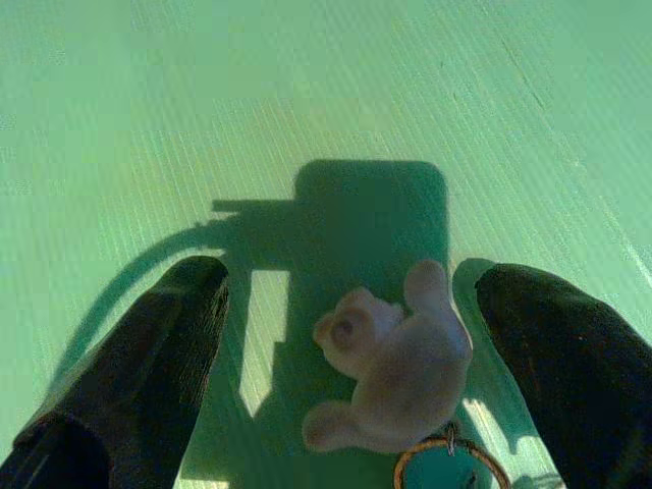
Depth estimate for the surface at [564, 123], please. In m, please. 0.125 metres
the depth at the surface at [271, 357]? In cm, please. 11.4 centimetres
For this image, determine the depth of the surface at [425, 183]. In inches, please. 4.9 inches
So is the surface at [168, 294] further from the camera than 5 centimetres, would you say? yes
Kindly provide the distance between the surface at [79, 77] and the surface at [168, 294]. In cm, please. 10.8 centimetres
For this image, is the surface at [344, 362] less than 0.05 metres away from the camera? no
